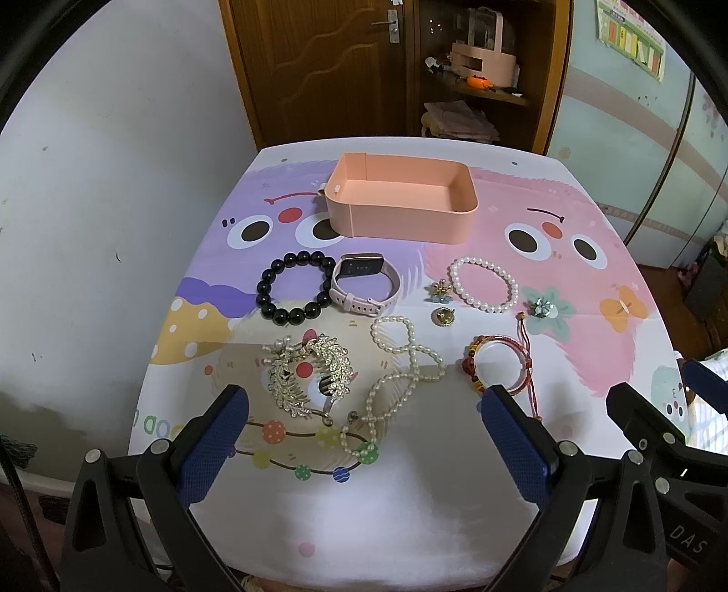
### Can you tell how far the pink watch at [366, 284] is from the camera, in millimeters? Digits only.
280

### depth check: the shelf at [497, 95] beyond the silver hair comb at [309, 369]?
Yes.

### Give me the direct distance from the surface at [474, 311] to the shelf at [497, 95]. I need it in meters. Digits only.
0.846

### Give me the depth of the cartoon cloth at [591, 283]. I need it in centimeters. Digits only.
26.7

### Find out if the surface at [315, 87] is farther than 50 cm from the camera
Yes.

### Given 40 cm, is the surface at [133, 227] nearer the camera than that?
No.

